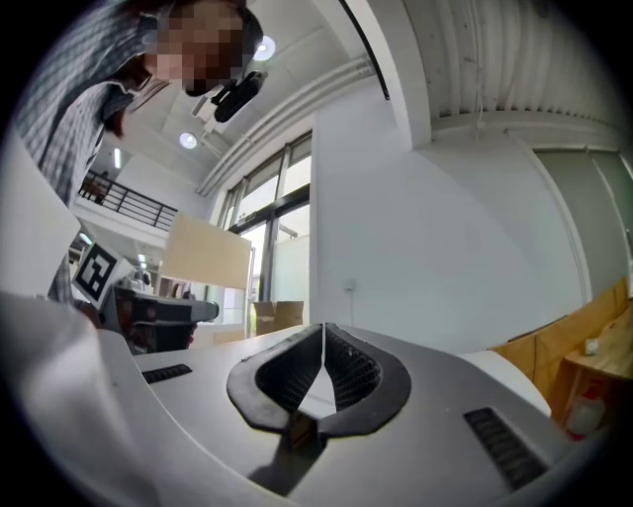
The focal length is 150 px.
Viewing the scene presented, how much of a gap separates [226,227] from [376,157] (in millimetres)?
4180

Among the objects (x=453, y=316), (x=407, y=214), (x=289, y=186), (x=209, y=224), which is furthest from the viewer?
(x=289, y=186)

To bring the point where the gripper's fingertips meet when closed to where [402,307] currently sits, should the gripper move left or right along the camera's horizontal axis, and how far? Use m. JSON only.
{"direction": "right", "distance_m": 0.528}

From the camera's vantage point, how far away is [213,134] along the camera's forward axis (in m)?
3.140

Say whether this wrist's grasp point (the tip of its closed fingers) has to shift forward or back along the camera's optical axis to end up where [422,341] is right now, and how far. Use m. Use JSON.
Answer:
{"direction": "forward", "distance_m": 0.647}

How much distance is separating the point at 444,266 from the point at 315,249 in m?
1.040

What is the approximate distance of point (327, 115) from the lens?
2.071 meters

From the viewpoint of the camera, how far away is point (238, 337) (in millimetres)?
1485

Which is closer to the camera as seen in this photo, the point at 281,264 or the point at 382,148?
the point at 382,148

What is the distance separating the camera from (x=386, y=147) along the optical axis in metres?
1.287

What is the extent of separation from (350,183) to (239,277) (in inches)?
65.28

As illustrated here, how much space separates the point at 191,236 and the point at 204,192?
5099 millimetres

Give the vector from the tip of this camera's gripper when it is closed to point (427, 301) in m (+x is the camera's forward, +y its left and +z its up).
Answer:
(0.708, -0.673, -0.261)

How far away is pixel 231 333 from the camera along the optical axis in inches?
56.28

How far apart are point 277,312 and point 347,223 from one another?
0.935m

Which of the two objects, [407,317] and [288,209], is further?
[288,209]

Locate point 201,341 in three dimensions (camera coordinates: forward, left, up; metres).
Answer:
(1.122, 1.220, -0.891)

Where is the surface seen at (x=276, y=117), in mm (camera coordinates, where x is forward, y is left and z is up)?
(2680, 1076, 3112)

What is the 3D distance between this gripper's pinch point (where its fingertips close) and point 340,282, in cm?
109.8

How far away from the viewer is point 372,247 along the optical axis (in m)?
1.118

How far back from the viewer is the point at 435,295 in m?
0.798

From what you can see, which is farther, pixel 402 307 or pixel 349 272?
pixel 349 272

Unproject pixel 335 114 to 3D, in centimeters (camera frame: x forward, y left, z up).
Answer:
(195.6, -21.0, 228.0)

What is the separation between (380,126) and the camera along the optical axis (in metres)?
1.409

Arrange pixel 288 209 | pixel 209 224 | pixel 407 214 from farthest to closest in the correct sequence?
pixel 288 209 → pixel 209 224 → pixel 407 214

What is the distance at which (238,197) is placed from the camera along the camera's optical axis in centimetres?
373.3

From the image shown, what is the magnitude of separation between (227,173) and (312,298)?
16.271 feet
